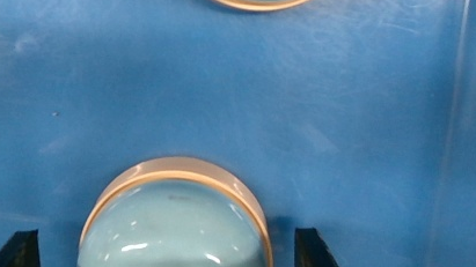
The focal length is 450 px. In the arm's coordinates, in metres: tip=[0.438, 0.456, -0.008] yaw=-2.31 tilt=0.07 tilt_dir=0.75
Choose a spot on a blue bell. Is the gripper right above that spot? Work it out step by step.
Blue bell: pixel (174, 254)
Where the gripper would land: (166, 238)
Error right in the picture ~ 0.007 m
Error up in the picture ~ 0.016 m (measured parallel to the ground, though from here the point appears below the landing spot)
Picture right, in the arm's axes = (cos(yaw), sin(yaw)) = (cos(-2.31), sin(-2.31)) = (-0.674, -0.739)
Picture up, in the arm's axes = (-sin(yaw), cos(yaw)) = (0.739, -0.674)
Move = error right * picture right + error up * picture up = 0.007 * (-0.674, -0.739) + 0.016 * (0.739, -0.674) = (0.007, -0.016) m
Goal = tip + move = (0.438, 0.456) + (0.007, -0.016) = (0.445, 0.440) m
Distance to move = sqrt(0.007**2 + (-0.016)**2) = 0.017 m
Lined up (within 0.02 m)? 0.017 < 0.02, so yes
